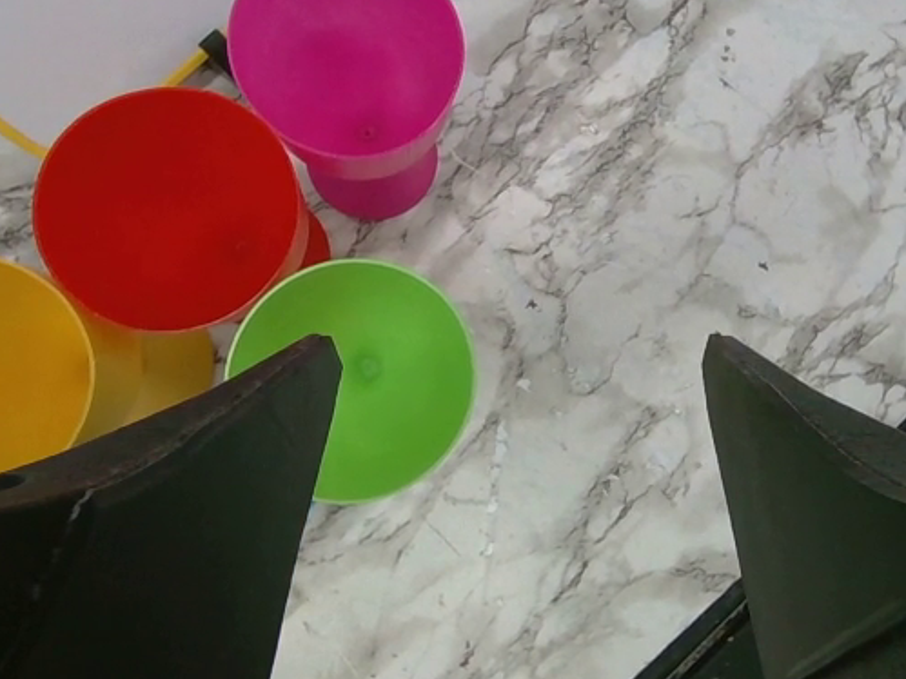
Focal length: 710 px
If you removed whichever of the magenta cup located at 347,42 or the red cup located at 173,215 is further right in the image, which would remain?
=> The red cup.
Which way, right or left, should the view swing so the shot moves off the magenta cup located at 347,42 and onto the red cup located at 173,215?
=> Left.
Measured horizontally, which side edge of the photo is a longer distance from the yellow cup located at 28,344: left or right?
=> Right.
If a tool sits on the right side of the yellow cup located at 28,344 in the camera's view and pushes it sideways, will the yellow cup located at 28,344 move away from the gripper?
=> Yes.
